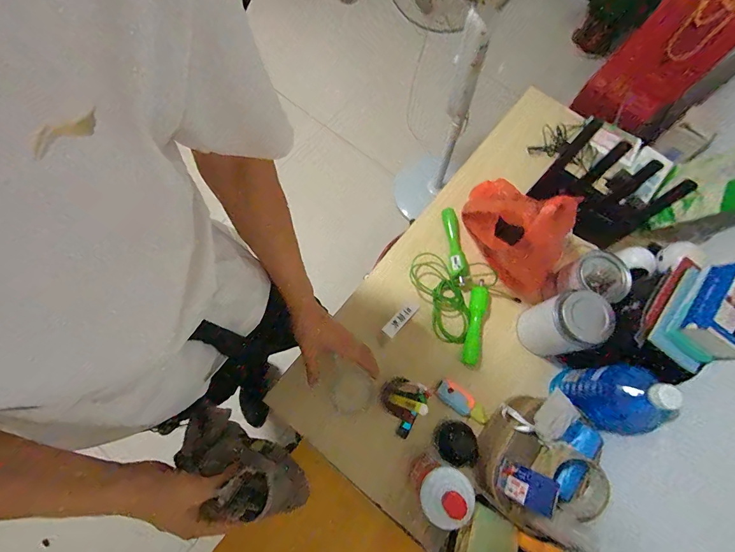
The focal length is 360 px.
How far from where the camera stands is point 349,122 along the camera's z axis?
1.558 meters

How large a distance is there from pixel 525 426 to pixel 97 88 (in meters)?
0.643

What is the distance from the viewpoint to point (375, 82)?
1306 millimetres

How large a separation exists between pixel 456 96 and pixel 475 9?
0.283m

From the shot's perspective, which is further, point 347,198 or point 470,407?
point 347,198

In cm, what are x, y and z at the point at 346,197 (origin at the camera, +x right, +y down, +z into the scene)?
(-10.1, -37.3, 168.9)

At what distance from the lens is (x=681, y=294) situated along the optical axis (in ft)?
1.774

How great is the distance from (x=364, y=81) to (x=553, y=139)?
78.1 cm

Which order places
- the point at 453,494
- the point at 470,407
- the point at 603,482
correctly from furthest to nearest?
the point at 470,407, the point at 603,482, the point at 453,494

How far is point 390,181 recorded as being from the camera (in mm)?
1675

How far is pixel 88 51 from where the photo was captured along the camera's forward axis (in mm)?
198

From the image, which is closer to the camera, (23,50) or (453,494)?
(23,50)

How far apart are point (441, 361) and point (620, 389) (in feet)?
1.105

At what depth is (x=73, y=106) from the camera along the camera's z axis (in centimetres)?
21.2

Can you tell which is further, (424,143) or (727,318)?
(424,143)

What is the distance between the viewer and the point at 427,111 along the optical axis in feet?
4.261

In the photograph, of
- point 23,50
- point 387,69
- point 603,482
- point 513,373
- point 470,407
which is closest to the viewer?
point 23,50

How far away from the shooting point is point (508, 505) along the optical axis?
556 millimetres

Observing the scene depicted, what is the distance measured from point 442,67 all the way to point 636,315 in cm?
91.9

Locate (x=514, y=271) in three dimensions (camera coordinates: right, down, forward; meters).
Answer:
(0.303, -0.010, 0.734)

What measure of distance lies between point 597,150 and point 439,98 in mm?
585

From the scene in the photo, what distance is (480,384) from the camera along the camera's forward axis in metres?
0.776

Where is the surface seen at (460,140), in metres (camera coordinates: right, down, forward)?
(0.345, -0.503, 1.324)
